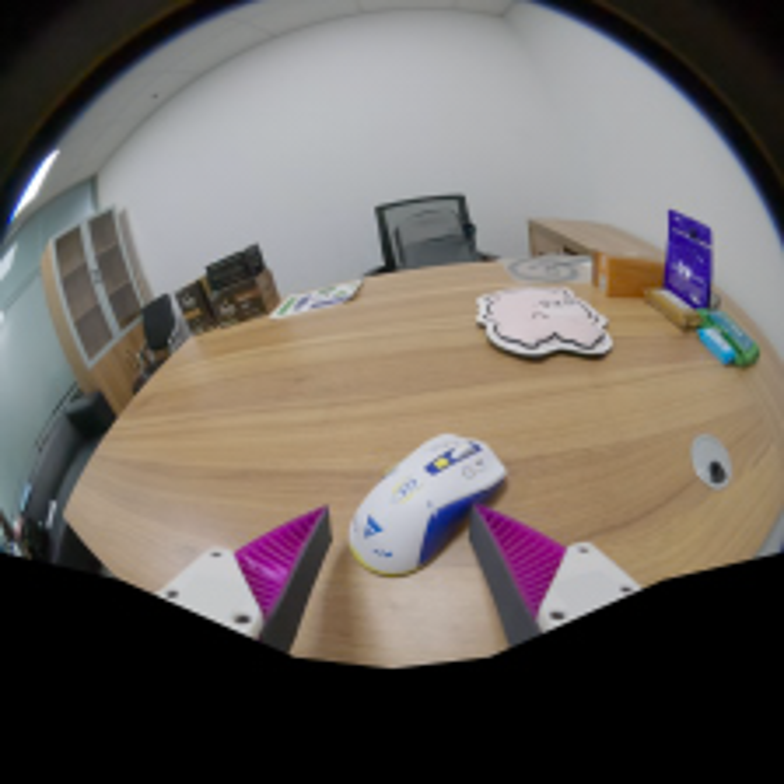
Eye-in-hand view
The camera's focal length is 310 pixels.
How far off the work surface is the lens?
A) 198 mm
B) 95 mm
A)
